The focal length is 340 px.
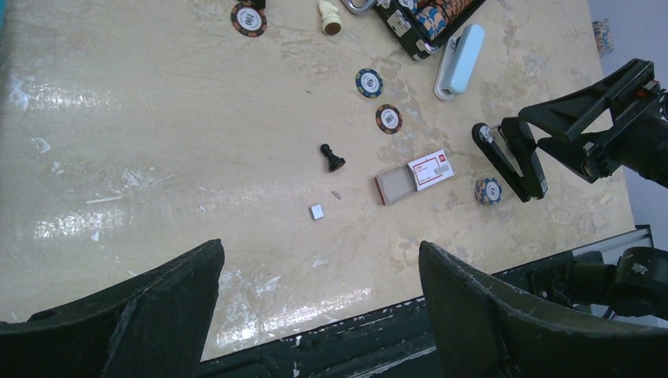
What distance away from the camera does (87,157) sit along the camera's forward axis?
29.4cm

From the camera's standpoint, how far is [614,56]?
28.32 inches

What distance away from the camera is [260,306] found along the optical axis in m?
0.342

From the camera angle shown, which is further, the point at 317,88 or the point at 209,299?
the point at 317,88

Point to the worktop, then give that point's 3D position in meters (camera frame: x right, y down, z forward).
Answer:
[157, 118], at (-0.174, -0.071, 0.323)

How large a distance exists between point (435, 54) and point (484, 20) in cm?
14.3

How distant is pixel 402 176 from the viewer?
437mm

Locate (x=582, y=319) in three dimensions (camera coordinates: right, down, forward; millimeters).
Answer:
(49, 26, 68)

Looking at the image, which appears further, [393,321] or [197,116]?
[393,321]

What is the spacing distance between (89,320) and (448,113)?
19.50 inches

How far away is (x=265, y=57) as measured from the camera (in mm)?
379

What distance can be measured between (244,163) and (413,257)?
0.780 feet

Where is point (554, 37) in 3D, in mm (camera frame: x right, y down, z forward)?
(417, -299, 647)

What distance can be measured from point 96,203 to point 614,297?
24.94 inches

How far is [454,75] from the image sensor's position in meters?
0.454

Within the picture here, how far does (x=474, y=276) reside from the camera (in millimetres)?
101

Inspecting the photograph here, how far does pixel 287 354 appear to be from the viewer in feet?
1.132
